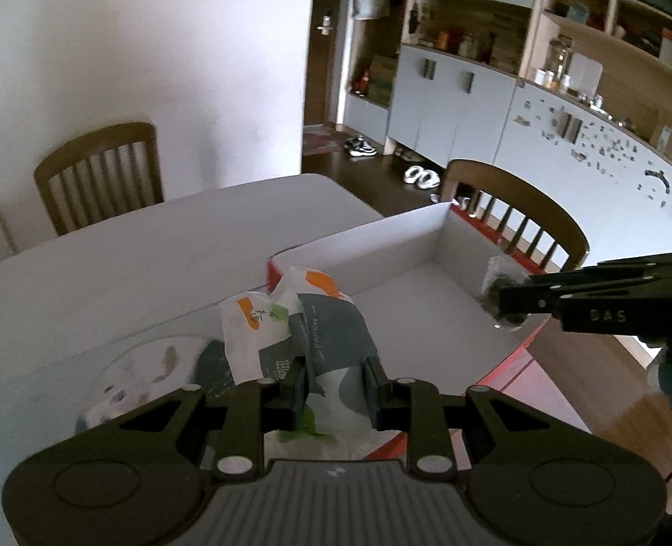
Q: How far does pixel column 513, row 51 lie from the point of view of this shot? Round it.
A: 1.6 meters
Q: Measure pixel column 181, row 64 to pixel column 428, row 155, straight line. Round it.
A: 1.9 meters
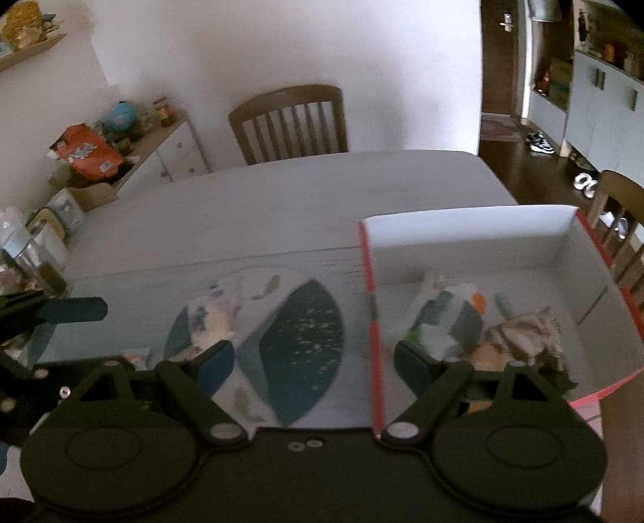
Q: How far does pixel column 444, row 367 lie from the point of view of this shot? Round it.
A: 0.1 meters
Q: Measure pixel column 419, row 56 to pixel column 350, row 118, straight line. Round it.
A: 0.4 meters
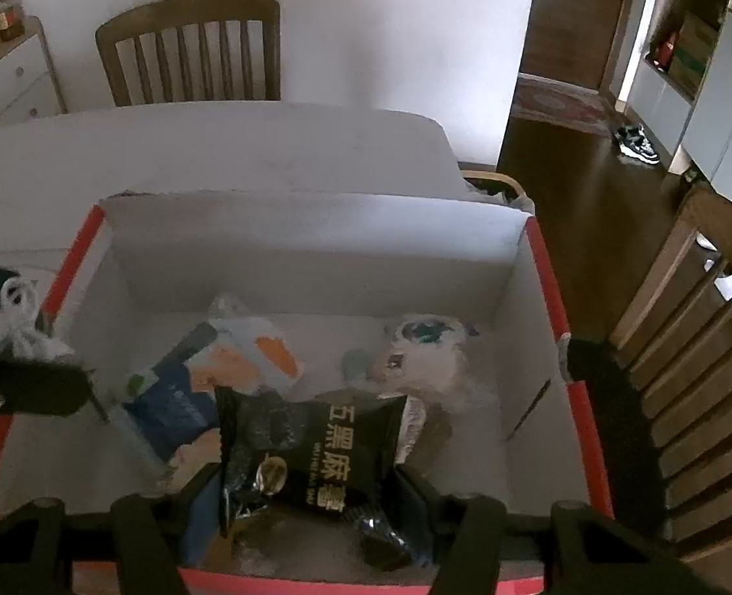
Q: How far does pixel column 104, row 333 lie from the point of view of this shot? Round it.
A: 0.3 meters
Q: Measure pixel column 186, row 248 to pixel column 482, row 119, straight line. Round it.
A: 1.2 meters
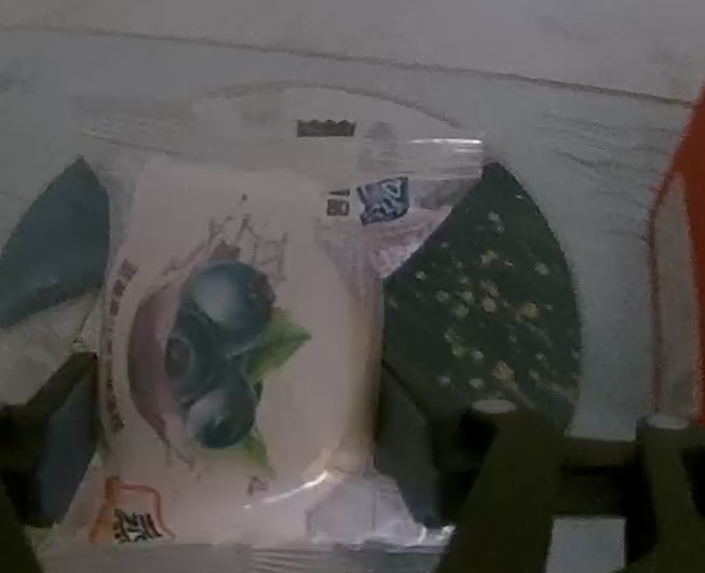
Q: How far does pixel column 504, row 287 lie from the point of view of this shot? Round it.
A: 0.3 meters
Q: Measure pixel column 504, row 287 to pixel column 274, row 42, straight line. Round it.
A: 0.2 meters
